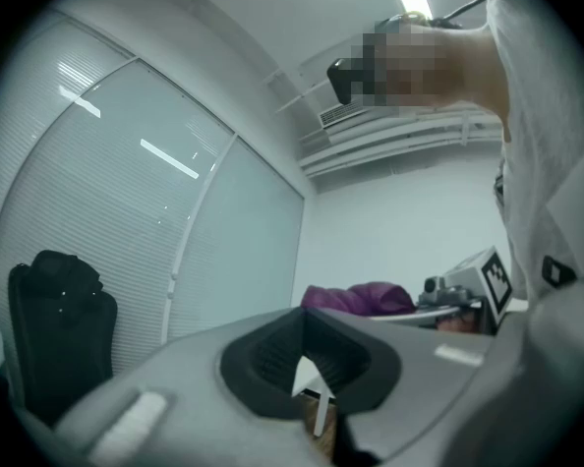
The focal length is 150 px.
Say the depth of the spot at pixel <250, 149>. [inches] Leave out the unit.
51.4
Compared with the spot at pixel <358, 209>, is the spot at pixel <197, 167> farther from the camera? Answer yes or no.
No
Along the viewing direction, how far away is the spot at pixel <185, 147>, in inches? Leave out the unit.
32.6
